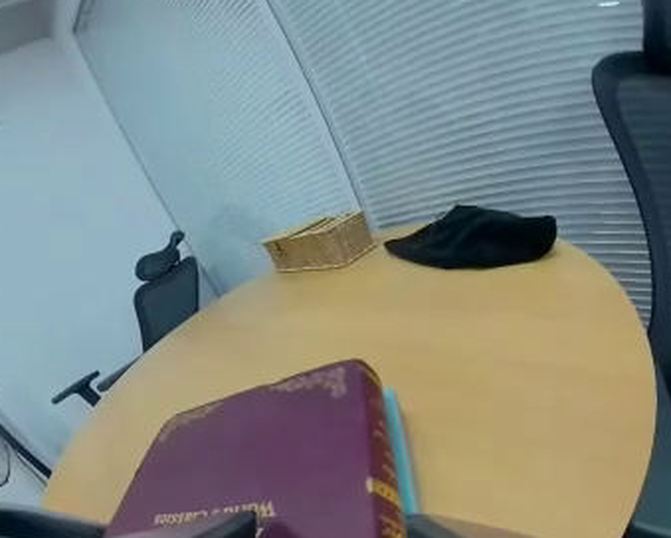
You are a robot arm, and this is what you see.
> The spot at pixel 499,465 or the spot at pixel 99,451, farther from camera?
(a) the spot at pixel 99,451
(b) the spot at pixel 499,465
(a) the spot at pixel 99,451
> The spot at pixel 371,161 or the spot at pixel 297,398, farther from camera?
(a) the spot at pixel 371,161
(b) the spot at pixel 297,398
(a) the spot at pixel 371,161
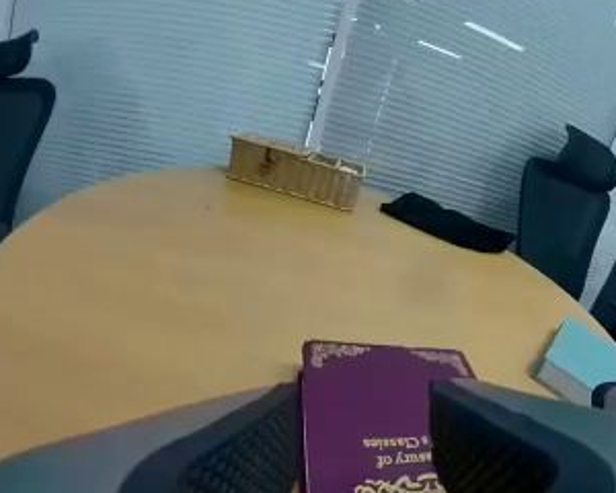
> The spot at pixel 454,296 or the spot at pixel 586,210, farther from camera?
(a) the spot at pixel 586,210
(b) the spot at pixel 454,296
(a) the spot at pixel 586,210
> The spot at pixel 395,413 or the spot at pixel 370,327, farther from camera?
(a) the spot at pixel 395,413
(b) the spot at pixel 370,327
(b) the spot at pixel 370,327
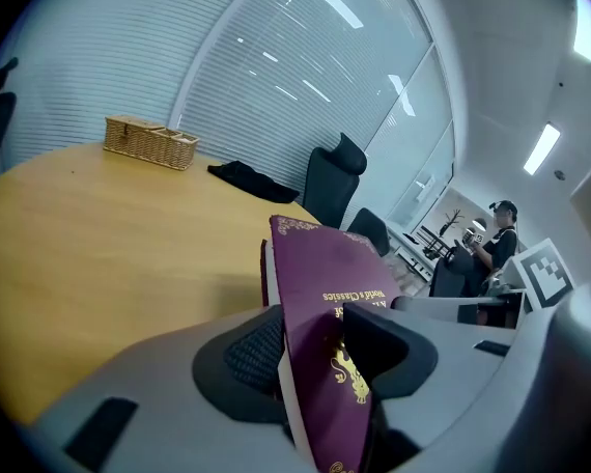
> The spot at pixel 268,158 or the spot at pixel 205,256, farther from camera?
(a) the spot at pixel 205,256
(b) the spot at pixel 268,158
(b) the spot at pixel 268,158
> The spot at pixel 262,168 or the spot at pixel 248,288, farther from camera?
(a) the spot at pixel 262,168
(b) the spot at pixel 248,288
(a) the spot at pixel 262,168
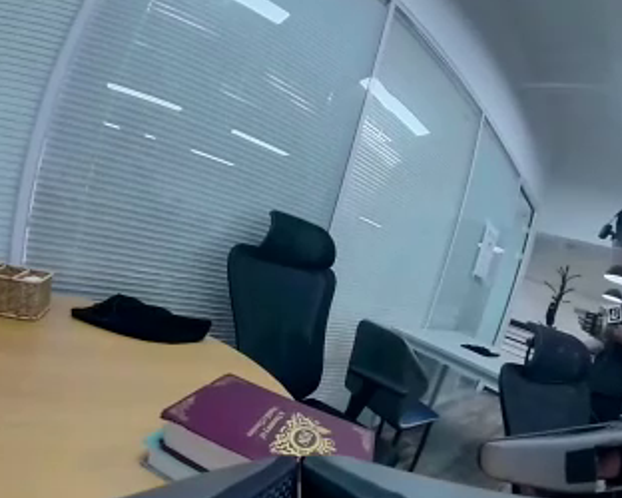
> The spot at pixel 481,283 or the spot at pixel 411,138, farther from camera?
(a) the spot at pixel 481,283
(b) the spot at pixel 411,138
(a) the spot at pixel 481,283
> The spot at pixel 134,269 or the spot at pixel 304,287, farther from camera?
(a) the spot at pixel 134,269
(b) the spot at pixel 304,287
(b) the spot at pixel 304,287
